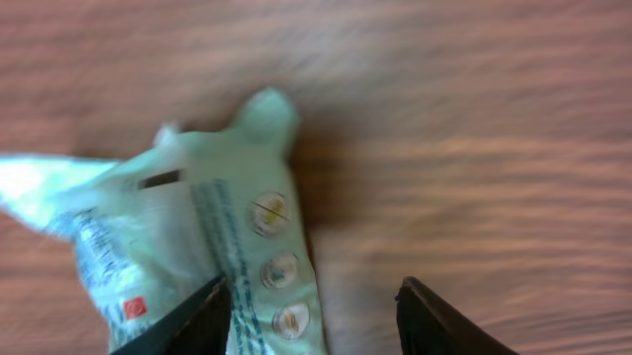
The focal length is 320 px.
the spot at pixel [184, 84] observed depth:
0.107 m.
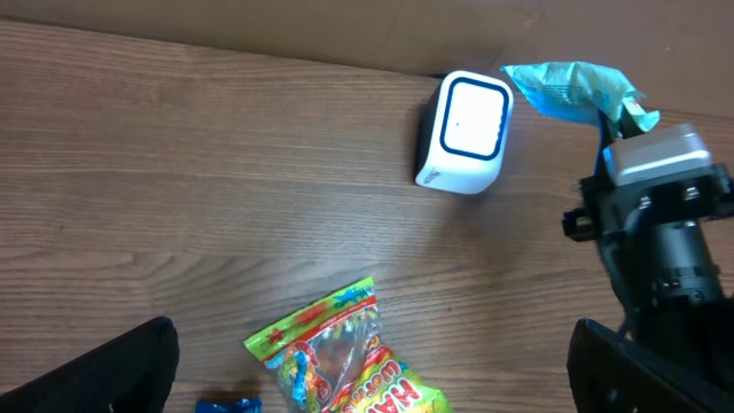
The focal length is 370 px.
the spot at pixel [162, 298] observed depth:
0.377 m.
